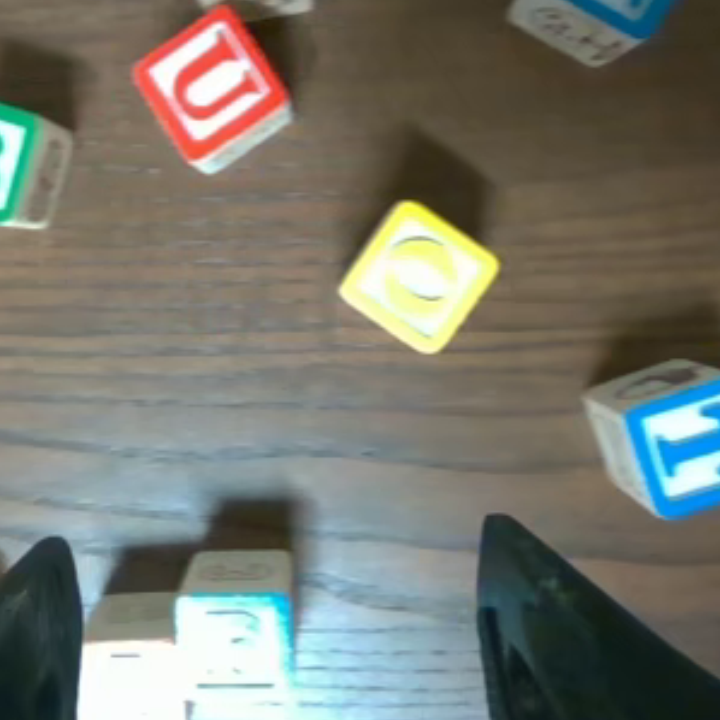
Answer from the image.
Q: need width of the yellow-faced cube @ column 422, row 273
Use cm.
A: about 3.0cm
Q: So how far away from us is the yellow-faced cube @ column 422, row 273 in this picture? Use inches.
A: about 7.8in
